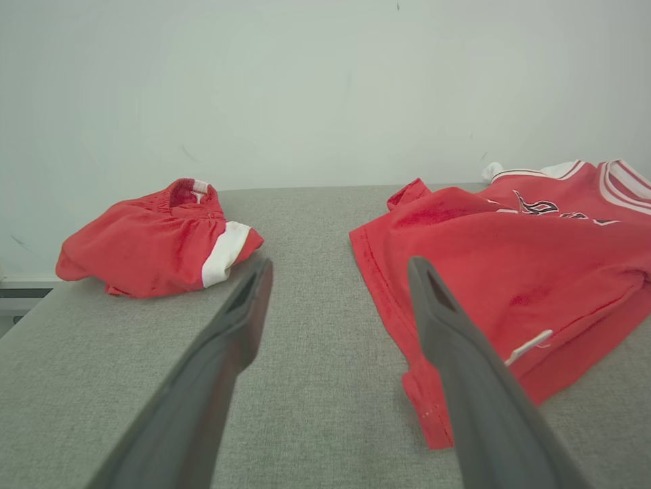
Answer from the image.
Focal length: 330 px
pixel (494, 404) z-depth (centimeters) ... 5.9
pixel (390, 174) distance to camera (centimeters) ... 65.9
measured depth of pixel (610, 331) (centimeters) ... 21.2
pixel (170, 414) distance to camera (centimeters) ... 6.0
